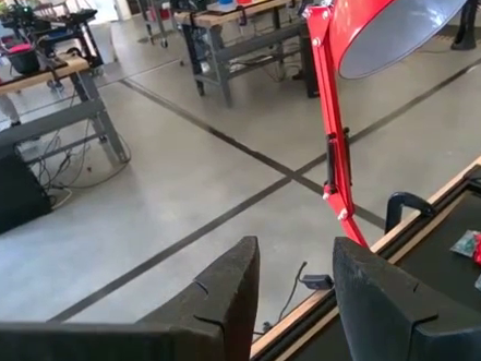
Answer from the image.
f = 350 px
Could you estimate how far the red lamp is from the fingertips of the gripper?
Roughly 0.210 m
